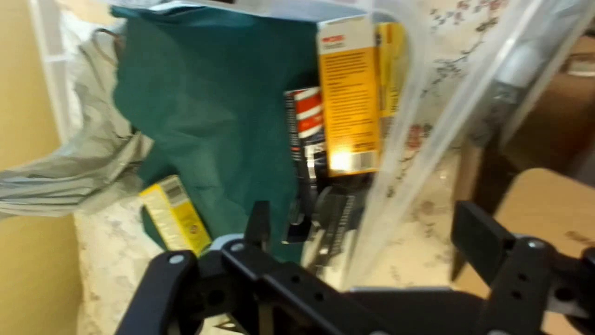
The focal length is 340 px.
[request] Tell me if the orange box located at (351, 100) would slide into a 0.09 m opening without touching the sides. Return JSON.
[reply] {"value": true}
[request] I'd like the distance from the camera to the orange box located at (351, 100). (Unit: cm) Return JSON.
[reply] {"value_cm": 30.2}
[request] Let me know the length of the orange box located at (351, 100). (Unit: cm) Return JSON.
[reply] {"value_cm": 13.6}
